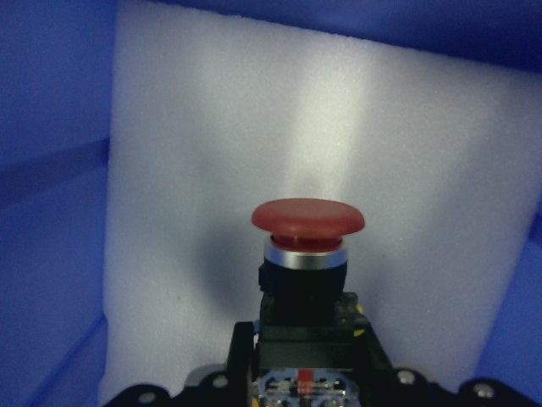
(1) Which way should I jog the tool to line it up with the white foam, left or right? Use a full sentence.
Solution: From the hand's current position, the white foam is to the left.
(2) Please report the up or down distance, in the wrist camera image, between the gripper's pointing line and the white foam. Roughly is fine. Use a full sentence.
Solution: In the wrist camera image, the vertical offset of the white foam from the gripper's pointing line is 93 millimeters up.
